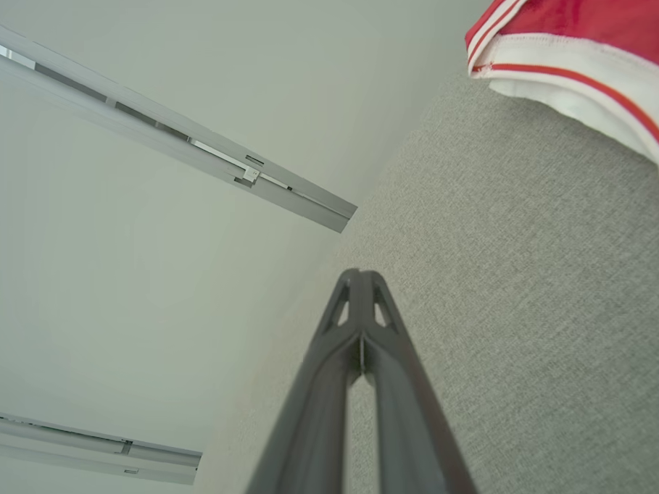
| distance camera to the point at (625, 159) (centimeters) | 15.2 |
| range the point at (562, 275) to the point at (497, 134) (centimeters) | 12.1 |
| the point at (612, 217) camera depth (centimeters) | 14.9 |
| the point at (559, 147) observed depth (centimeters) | 18.7 |
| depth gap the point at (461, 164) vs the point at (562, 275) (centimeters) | 10.5 |
